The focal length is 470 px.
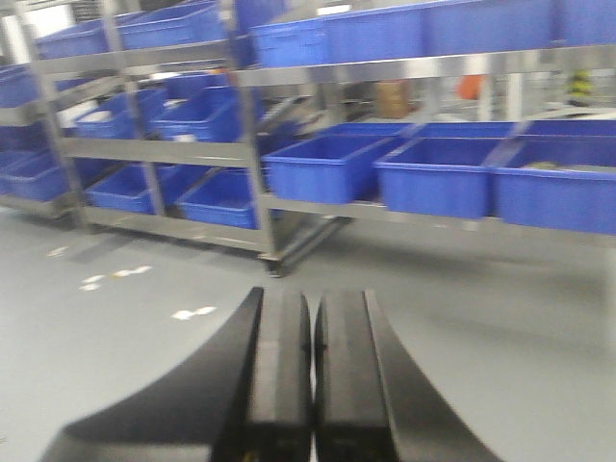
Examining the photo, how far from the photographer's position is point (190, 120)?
89.33 inches

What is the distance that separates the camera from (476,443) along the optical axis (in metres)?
0.074

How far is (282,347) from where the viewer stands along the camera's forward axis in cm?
9.3

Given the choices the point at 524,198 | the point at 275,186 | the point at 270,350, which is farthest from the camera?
the point at 275,186

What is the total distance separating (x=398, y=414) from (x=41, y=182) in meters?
3.033

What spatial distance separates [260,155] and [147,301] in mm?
797

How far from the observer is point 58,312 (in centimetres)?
205.2

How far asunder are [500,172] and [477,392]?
62.6cm

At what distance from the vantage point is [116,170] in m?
2.794

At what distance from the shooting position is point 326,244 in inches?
91.86

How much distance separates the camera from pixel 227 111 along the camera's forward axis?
202.3 centimetres

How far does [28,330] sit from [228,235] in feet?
2.954

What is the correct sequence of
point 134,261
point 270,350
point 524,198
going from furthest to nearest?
1. point 134,261
2. point 524,198
3. point 270,350

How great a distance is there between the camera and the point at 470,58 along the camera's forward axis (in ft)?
4.471

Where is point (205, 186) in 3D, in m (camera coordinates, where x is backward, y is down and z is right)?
(-2.399, -0.120, -0.451)

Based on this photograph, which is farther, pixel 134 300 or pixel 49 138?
pixel 49 138

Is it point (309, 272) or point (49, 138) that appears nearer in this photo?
point (309, 272)

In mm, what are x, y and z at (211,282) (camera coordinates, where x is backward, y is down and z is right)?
(-2129, 327, -374)

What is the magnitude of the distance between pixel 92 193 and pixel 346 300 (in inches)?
106.74

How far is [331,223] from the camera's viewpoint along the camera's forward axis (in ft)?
8.410

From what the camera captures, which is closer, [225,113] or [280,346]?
[280,346]

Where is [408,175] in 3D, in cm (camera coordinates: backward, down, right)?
(-153.2, -11.1, 36.9)

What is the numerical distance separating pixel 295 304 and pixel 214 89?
7.555ft
